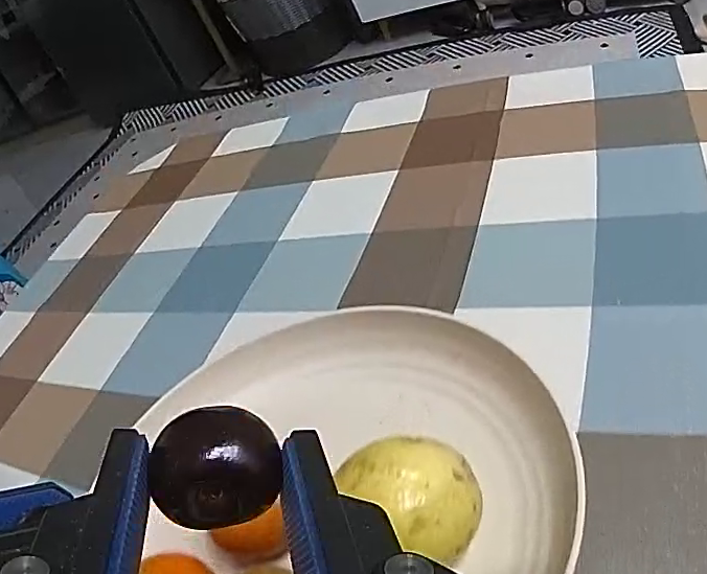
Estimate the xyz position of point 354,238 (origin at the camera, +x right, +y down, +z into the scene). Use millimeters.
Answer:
(1, -29, 386)

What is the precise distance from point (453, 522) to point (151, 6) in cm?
237.7

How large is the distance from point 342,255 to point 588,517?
0.217 metres

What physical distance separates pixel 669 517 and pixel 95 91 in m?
2.734

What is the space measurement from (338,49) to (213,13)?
1.758 ft

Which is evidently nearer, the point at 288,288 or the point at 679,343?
the point at 679,343

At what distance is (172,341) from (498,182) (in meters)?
0.218

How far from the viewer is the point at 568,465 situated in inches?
7.98

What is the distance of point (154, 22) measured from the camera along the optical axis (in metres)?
2.169

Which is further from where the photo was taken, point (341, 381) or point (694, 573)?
point (341, 381)

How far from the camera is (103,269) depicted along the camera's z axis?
18.70 inches

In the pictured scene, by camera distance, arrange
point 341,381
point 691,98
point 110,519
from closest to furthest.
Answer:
point 110,519 → point 341,381 → point 691,98

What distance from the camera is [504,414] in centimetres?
24.5

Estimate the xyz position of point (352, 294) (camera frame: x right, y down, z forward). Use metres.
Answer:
(0.000, 0.004, 0.349)

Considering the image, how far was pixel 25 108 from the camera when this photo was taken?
2.886 m

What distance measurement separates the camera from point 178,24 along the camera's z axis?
2251 mm

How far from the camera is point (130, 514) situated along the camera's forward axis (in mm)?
95

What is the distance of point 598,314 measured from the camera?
27.7cm

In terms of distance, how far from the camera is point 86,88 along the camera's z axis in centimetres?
248.9

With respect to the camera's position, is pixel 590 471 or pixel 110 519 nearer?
pixel 110 519

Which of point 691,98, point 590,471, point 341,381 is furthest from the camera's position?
point 691,98

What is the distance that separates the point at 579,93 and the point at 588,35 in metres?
1.365

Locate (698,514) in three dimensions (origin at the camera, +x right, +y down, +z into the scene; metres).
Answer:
(0.125, 0.077, 0.193)
